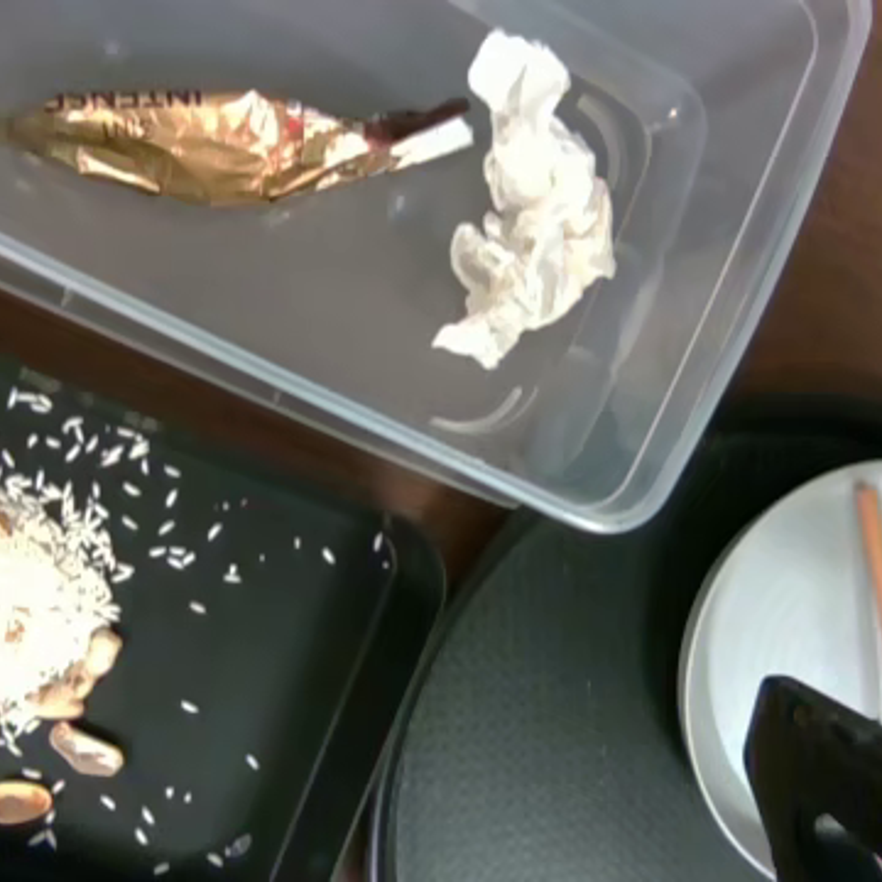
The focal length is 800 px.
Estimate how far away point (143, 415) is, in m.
0.30
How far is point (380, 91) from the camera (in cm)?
31.3
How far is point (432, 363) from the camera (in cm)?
31.6
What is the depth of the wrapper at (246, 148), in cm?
28.7
